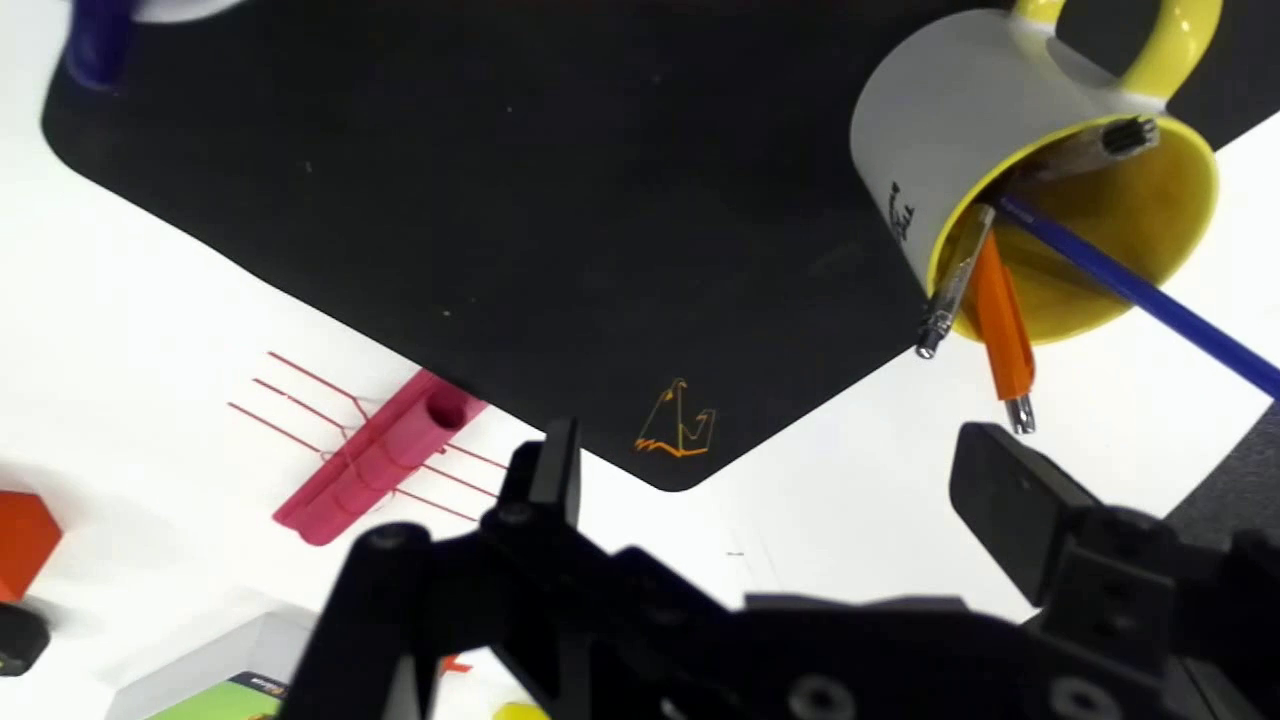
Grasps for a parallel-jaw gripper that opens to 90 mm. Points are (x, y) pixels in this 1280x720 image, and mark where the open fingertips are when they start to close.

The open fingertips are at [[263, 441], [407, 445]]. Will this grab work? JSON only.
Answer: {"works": false, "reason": "finger_hits_object"}

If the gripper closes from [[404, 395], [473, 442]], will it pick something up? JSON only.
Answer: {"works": false, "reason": "off_balance"}

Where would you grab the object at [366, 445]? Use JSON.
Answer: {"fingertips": [[306, 458], [446, 461]]}

